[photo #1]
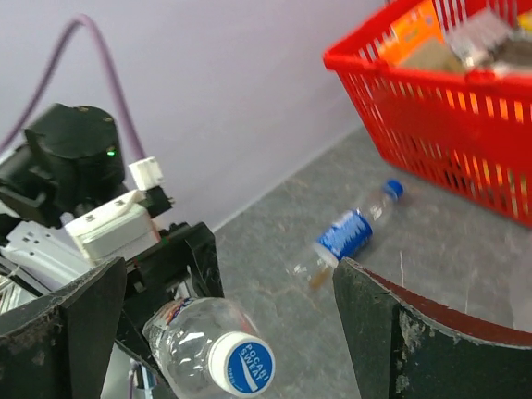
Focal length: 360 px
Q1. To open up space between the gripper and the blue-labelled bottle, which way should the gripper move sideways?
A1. Left

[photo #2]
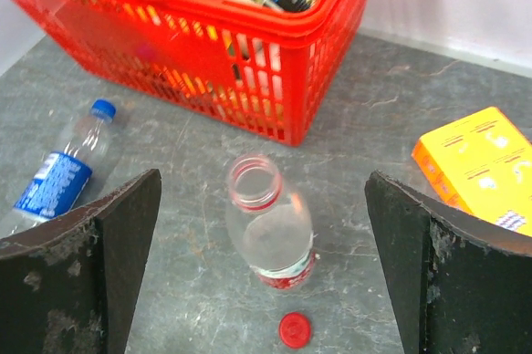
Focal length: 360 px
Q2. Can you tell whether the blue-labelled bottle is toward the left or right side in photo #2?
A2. Left

